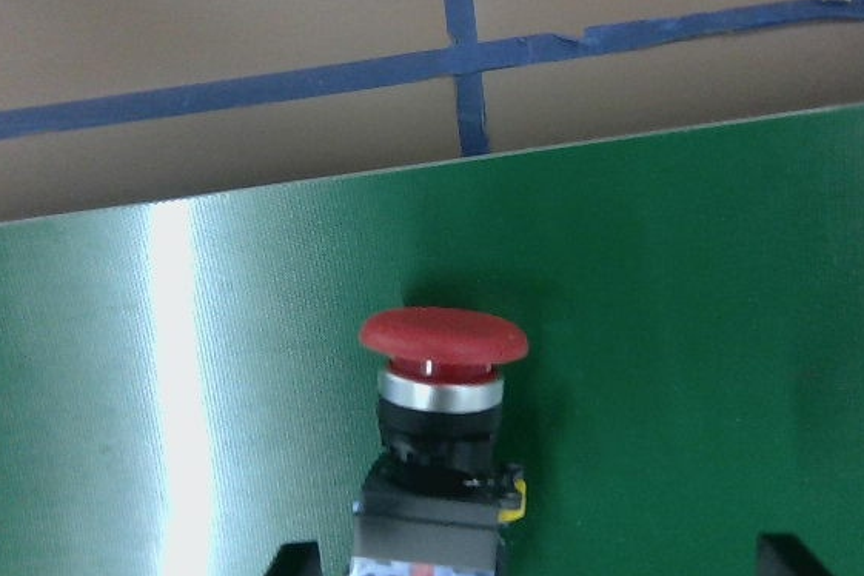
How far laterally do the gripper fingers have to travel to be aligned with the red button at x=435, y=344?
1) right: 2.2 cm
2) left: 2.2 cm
2) left: 2.2 cm
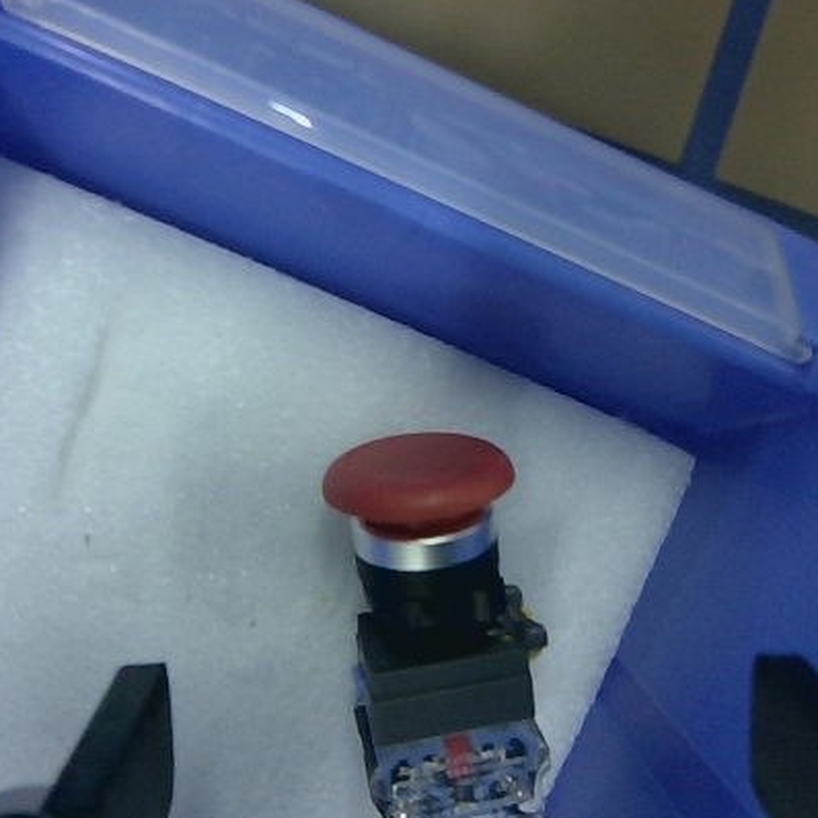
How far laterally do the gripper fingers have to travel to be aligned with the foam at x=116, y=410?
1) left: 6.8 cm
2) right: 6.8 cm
1) left: 6.8 cm
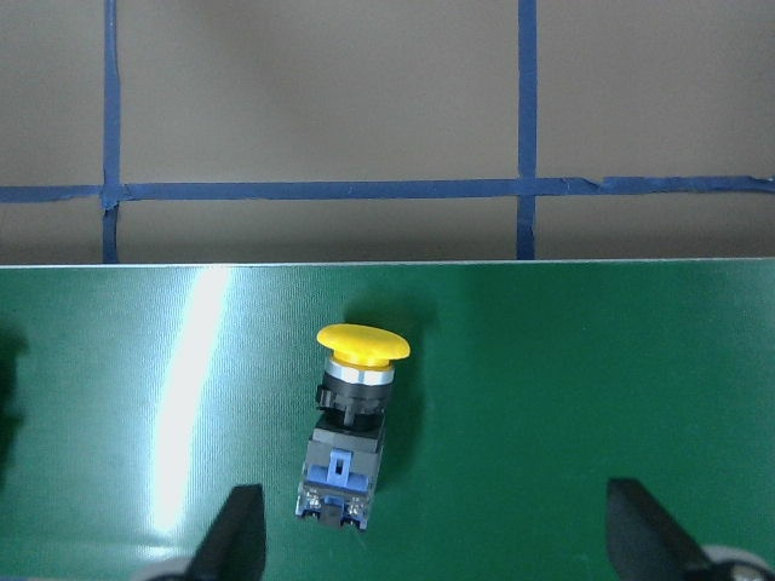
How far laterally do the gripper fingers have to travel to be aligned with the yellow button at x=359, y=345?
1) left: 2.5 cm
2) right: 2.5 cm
1) left: 2.5 cm
